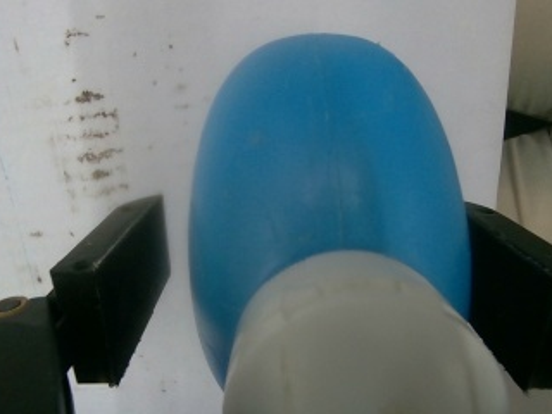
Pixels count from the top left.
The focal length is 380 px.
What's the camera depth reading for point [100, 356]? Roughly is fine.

73 mm

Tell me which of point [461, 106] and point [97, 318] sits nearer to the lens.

point [97, 318]

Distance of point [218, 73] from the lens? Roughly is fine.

209 mm

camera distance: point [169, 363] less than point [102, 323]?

no

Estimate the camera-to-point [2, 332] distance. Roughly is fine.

60 mm

